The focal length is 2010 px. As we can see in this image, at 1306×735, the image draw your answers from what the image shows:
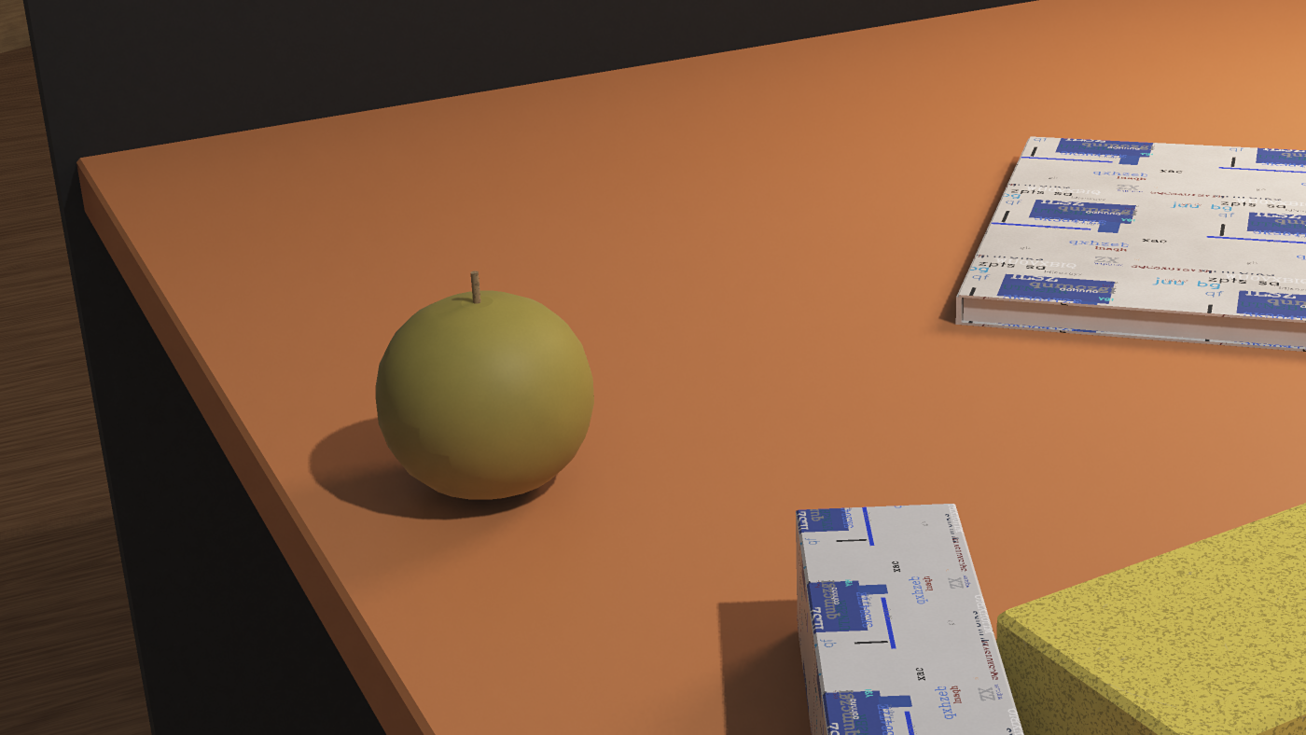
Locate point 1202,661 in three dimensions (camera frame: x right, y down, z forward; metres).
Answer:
(0.132, 0.071, 0.481)

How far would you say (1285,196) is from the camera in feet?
2.776

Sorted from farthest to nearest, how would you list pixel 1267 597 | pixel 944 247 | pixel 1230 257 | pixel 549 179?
pixel 549 179 → pixel 944 247 → pixel 1230 257 → pixel 1267 597

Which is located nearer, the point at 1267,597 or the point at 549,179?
the point at 1267,597

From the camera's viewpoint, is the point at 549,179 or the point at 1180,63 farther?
the point at 1180,63

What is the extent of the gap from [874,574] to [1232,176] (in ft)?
1.383

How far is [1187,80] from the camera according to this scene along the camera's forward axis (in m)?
1.047

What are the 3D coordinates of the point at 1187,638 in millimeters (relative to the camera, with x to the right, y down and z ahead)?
(131, 66, 491)

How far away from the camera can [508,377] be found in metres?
0.618

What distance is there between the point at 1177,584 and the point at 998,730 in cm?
8.5

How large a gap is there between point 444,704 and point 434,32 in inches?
23.08

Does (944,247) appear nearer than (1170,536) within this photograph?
No

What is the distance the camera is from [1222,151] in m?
0.903

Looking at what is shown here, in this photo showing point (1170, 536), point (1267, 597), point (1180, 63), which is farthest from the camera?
point (1180, 63)

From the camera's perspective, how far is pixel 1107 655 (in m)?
0.486

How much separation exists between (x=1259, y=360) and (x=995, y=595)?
197mm

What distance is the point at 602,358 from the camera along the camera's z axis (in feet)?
2.474

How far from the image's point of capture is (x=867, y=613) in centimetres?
50.5

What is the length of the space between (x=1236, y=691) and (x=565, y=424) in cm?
23.7

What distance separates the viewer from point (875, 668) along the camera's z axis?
48.2 centimetres

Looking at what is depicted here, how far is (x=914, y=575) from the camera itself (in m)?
0.521

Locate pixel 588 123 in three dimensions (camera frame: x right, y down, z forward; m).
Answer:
(-0.033, -0.125, 1.026)

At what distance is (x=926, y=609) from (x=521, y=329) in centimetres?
18.0
